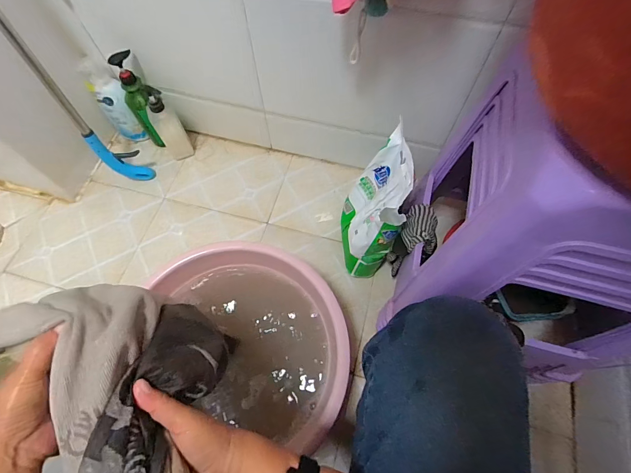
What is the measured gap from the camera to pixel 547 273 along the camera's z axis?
372mm

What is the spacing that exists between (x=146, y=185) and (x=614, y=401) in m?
1.145

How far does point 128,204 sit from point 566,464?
1.162 metres

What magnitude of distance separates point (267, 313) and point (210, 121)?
59.9cm

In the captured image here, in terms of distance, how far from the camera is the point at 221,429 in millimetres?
321

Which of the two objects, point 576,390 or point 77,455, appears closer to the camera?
point 77,455

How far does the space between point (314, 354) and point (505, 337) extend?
365 mm

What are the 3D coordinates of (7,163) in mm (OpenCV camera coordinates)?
(-918, -217, 1006)

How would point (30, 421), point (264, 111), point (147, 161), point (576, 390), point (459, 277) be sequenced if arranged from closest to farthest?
point (30, 421)
point (459, 277)
point (576, 390)
point (264, 111)
point (147, 161)

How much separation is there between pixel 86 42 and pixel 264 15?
0.452 meters

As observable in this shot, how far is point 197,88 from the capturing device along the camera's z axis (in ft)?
2.883

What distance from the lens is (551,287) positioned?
1.315 feet

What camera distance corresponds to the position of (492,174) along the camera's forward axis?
40.2 centimetres

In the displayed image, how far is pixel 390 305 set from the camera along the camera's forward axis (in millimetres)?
683

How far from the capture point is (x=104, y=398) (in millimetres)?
275

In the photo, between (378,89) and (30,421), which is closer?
(30,421)

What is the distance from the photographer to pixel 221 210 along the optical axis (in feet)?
2.971

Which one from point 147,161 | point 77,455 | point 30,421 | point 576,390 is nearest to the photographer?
point 77,455

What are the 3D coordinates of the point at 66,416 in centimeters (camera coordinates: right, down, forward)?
(-19.7, 14.3, 26.8)

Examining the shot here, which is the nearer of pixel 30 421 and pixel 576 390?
pixel 30 421

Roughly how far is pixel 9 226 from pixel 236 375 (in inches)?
31.41

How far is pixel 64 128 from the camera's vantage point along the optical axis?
2.845 feet

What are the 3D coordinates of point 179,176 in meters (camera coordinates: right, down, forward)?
(-0.387, -0.172, 0.960)
